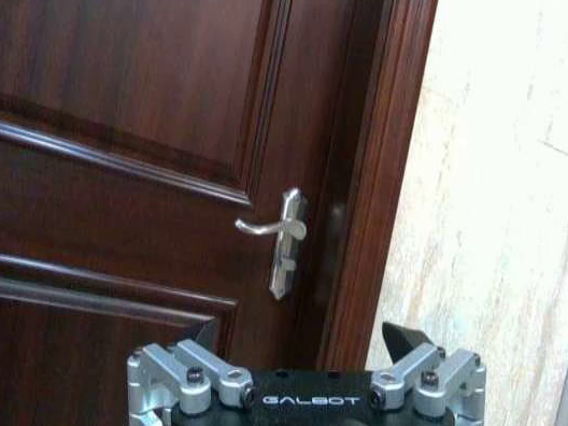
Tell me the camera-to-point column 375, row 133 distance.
The camera sees point column 375, row 133 at a depth of 53 cm.

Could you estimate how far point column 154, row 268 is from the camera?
From the viewpoint of this photo, point column 154, row 268 is 55 cm away.

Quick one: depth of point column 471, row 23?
In this image, the depth of point column 471, row 23 is roughly 58 cm.

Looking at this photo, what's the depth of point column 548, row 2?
From the viewpoint of this photo, point column 548, row 2 is 62 cm away.

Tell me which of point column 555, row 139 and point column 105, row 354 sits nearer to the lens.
Depth-wise, of point column 555, row 139 and point column 105, row 354, the nearer is point column 105, row 354.

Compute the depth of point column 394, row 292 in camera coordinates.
Point column 394, row 292 has a depth from the camera of 58 cm.

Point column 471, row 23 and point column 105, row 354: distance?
The real-world distance between point column 471, row 23 and point column 105, row 354 is approximately 70 cm.

